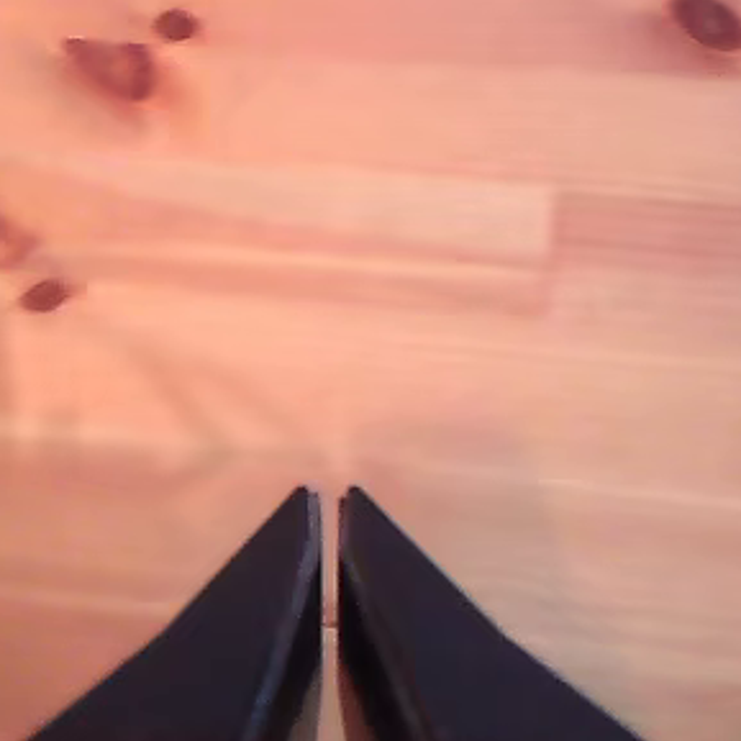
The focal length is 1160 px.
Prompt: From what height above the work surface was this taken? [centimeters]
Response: 30.3

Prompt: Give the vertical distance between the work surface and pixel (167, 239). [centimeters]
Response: 0.0

